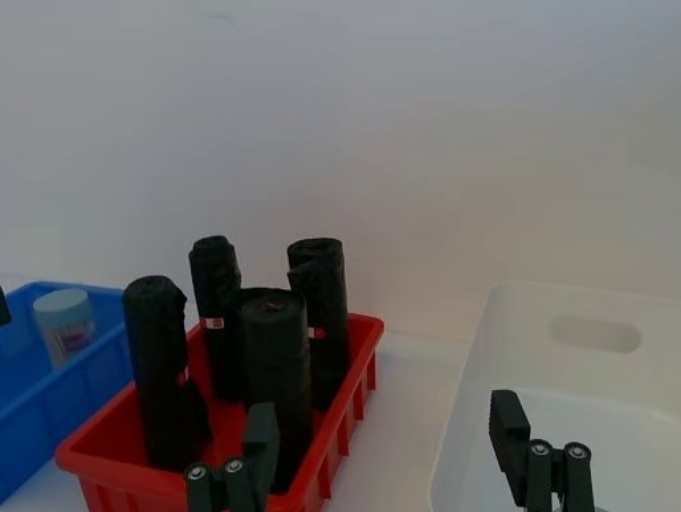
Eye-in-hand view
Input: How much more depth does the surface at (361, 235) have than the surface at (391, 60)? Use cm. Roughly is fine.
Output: 8
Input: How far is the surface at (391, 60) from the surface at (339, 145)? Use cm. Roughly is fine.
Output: 10
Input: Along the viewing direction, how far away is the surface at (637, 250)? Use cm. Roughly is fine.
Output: 49
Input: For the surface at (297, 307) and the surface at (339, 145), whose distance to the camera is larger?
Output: surface at (339, 145)
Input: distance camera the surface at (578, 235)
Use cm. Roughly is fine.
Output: 51
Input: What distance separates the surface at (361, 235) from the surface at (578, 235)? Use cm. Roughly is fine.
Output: 23
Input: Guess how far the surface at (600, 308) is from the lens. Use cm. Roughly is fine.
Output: 45
